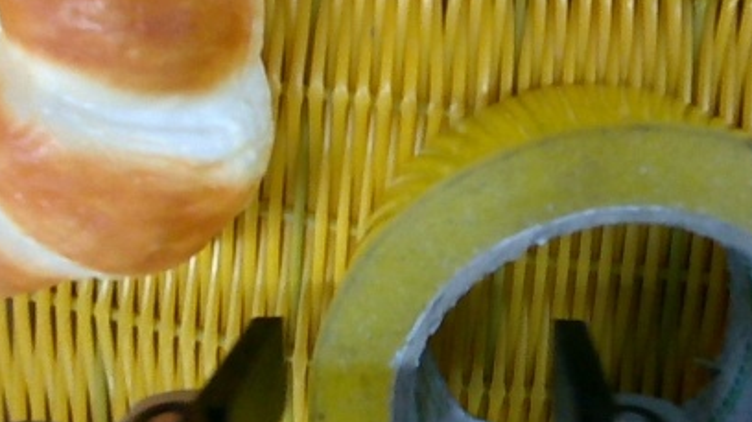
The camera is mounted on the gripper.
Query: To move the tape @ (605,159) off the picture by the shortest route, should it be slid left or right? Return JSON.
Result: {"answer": "right"}
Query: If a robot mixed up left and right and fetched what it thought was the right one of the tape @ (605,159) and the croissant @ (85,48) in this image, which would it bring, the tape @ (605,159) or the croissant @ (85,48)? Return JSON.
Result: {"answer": "the croissant"}
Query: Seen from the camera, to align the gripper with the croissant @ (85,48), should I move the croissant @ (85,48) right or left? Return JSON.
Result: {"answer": "right"}
